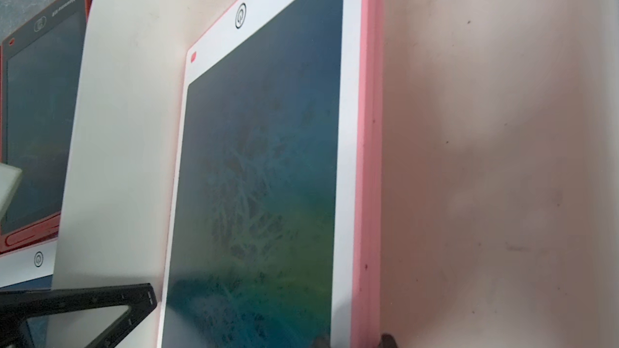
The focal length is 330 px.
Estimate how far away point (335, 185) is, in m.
0.109
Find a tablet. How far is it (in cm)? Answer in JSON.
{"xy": [44, 45], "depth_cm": 34.2}
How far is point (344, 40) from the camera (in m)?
0.114
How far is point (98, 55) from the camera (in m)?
0.199
